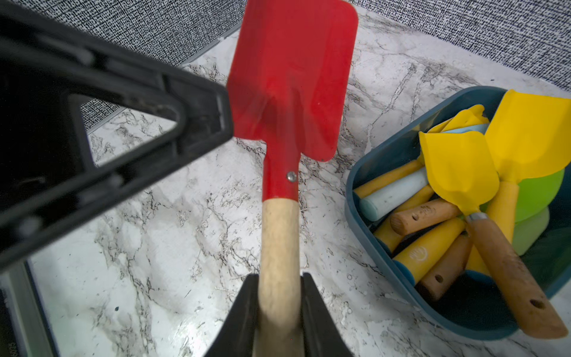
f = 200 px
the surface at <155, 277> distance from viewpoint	24.5 cm
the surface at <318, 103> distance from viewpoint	11.6 cm
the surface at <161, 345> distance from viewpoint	21.5 cm
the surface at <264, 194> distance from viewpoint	9.2 cm
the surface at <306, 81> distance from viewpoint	11.5 cm
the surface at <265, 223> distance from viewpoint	8.6 cm
